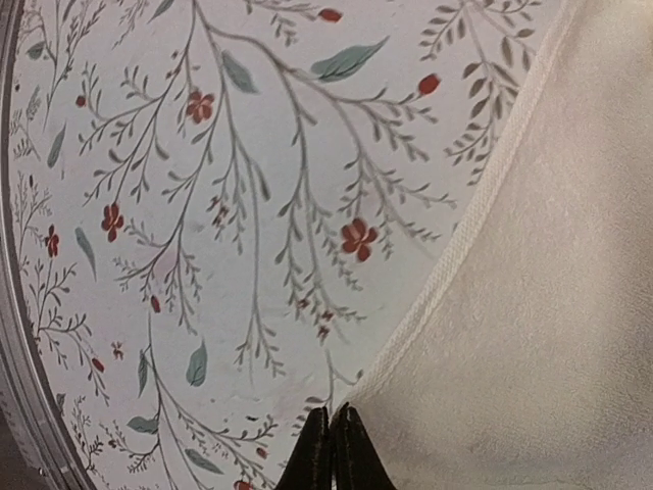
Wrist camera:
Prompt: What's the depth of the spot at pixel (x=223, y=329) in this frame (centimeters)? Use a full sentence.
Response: The camera sees the spot at pixel (x=223, y=329) at a depth of 14.0 cm.

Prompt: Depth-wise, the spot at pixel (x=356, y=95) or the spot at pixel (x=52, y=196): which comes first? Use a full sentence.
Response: Between the spot at pixel (x=356, y=95) and the spot at pixel (x=52, y=196), the lens is nearest to the spot at pixel (x=356, y=95).

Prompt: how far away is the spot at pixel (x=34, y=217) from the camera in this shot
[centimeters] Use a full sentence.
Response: The scene depth at the spot at pixel (x=34, y=217) is 17.1 cm.

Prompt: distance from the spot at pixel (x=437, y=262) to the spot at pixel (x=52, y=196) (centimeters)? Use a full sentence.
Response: In the real scene, the spot at pixel (x=437, y=262) and the spot at pixel (x=52, y=196) are separated by 21.4 cm, point to point.

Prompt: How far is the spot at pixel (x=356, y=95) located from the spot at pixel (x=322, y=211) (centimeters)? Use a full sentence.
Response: In the real scene, the spot at pixel (x=356, y=95) and the spot at pixel (x=322, y=211) are separated by 4.5 cm, point to point.

